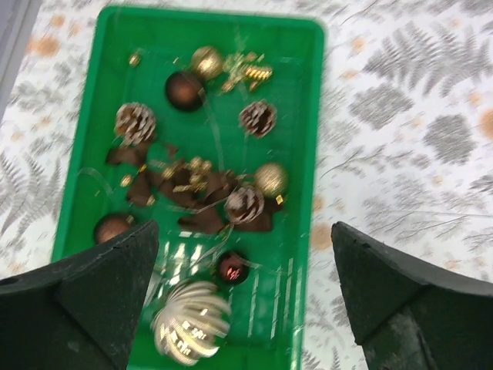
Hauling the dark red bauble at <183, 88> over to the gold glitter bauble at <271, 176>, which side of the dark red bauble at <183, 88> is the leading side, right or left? right
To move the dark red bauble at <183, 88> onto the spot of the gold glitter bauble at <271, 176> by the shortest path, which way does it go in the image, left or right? right
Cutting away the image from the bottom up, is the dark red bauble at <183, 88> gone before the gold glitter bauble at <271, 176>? no
